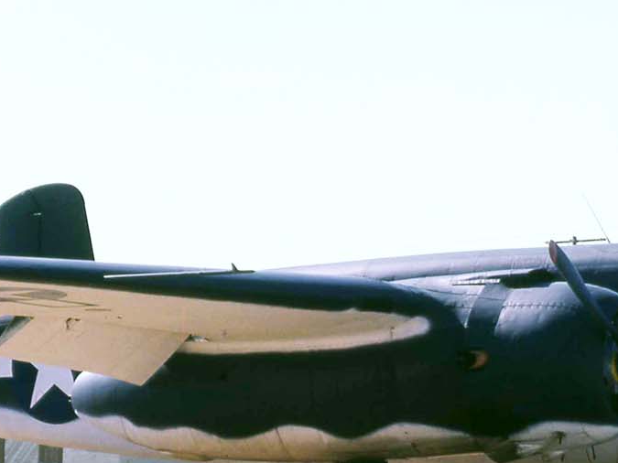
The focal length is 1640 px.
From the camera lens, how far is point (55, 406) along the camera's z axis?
68.1 feet

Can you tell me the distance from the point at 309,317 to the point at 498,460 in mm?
2466

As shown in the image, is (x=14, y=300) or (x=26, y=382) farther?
(x=26, y=382)

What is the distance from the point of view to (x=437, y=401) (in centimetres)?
1614

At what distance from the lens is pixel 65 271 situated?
14.8 meters

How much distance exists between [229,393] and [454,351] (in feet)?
8.54

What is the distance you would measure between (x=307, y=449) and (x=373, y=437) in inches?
30.9

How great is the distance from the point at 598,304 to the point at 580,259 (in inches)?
94.2

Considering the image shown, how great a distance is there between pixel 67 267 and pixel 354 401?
11.3ft

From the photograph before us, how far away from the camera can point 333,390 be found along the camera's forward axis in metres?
16.7

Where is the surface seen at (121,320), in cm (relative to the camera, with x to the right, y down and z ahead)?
(-186, 89, 1635)

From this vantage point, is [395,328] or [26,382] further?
[26,382]

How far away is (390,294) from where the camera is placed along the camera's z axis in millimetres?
16343

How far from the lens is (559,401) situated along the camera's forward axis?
50.7 feet

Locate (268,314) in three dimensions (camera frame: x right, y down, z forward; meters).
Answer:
(-0.39, 0.81, 16.13)

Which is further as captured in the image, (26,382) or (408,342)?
(26,382)

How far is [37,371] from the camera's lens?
20.8 meters

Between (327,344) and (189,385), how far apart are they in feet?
5.49

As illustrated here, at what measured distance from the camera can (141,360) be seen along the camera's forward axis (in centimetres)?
1744

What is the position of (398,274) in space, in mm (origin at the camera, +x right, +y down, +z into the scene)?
(999, 485, 18249)

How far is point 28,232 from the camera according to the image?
2344 centimetres
